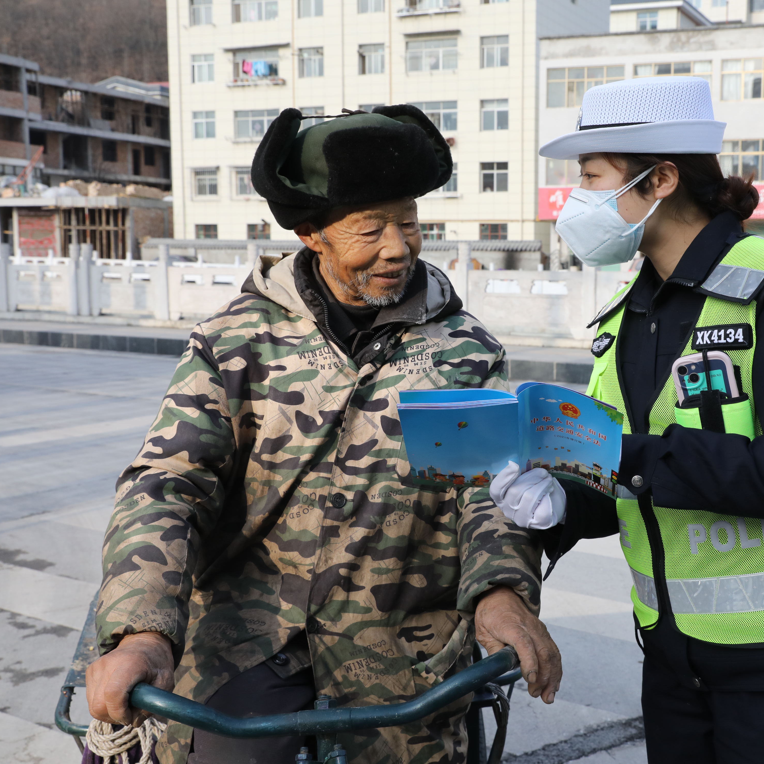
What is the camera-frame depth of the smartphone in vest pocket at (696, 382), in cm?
161.1
